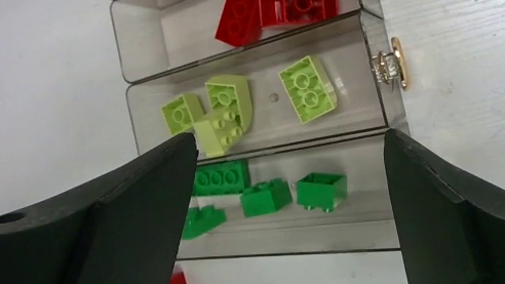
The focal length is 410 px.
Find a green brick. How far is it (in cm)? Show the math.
Position in the image: (309, 89)
Edge pixels: (296, 62), (322, 115)
Span in the image = √((322 - 296)² + (115 - 62)²) = 59 px
Physical span ≈ 4.8 cm
Distance = focal length · physical span / span in the image = 410 · 4.8 / 59 = 33.4 cm
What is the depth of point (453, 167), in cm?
10.1
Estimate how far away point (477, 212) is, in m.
0.073
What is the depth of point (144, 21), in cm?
41.7
